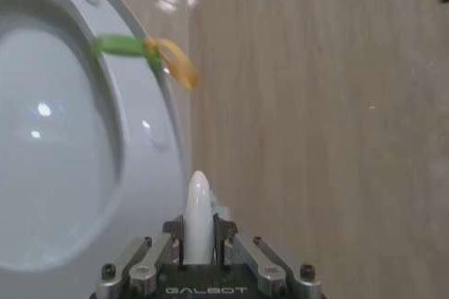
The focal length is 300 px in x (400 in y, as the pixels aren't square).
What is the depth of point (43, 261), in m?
0.295
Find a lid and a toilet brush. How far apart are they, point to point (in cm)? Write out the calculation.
Lid: pixel (20, 152), depth ≈ 37.3 cm
Toilet brush: pixel (197, 207), depth ≈ 19.3 cm
Offset across the image ≈ 21.8 cm
Depth offset = 37.3 - 19.3 = 18.0 cm
Distance = √(offset across the image² + depth offset²) = √(21.8² + 18.0²) = 28.3 cm
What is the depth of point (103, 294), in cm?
12.0
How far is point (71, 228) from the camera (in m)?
0.363
